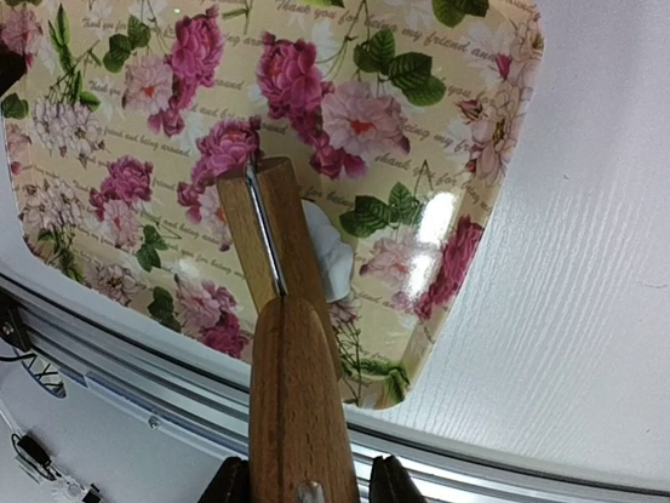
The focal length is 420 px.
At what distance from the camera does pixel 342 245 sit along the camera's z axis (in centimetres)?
18.5

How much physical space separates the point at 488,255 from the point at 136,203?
0.612 feet

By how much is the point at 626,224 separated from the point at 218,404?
26.9cm

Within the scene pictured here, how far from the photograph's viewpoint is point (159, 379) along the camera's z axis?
0.29 meters

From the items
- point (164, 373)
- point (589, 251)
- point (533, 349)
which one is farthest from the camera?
point (164, 373)

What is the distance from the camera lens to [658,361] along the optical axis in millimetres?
165

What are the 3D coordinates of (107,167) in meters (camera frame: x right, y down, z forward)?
(-0.131, -0.049, 0.213)

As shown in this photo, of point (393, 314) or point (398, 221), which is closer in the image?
point (398, 221)

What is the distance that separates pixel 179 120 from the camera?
0.18 meters

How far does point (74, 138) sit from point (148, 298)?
0.11 m

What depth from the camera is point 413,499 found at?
72 millimetres

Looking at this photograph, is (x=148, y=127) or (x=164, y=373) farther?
(x=164, y=373)

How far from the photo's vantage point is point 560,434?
20.5cm

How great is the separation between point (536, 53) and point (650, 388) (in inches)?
7.06

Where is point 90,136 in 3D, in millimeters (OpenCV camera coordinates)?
(-140, -68, 207)

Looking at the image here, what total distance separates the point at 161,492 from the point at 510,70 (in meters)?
0.54

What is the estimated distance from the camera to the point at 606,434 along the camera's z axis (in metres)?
0.20

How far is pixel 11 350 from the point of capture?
39.1 cm

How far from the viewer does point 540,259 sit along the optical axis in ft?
0.54

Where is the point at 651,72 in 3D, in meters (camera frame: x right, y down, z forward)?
(0.117, -0.067, 0.114)

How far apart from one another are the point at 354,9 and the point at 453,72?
0.04 metres

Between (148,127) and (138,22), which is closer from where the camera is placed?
(138,22)

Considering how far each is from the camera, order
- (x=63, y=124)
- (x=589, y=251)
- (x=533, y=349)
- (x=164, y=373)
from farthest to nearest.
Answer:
(x=164, y=373) > (x=63, y=124) > (x=533, y=349) > (x=589, y=251)
